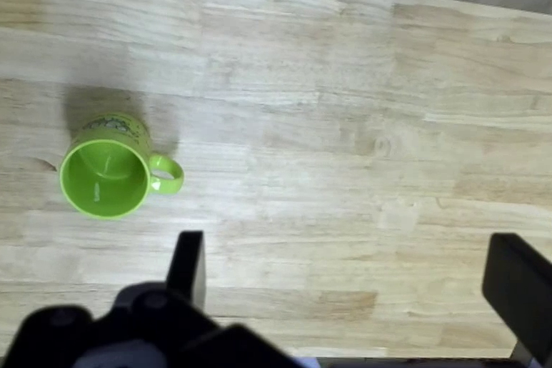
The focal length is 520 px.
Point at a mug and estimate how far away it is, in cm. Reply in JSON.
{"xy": [112, 163], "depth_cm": 59.1}
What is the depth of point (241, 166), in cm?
62.7
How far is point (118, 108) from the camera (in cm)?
57.5
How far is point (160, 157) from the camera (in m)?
0.582
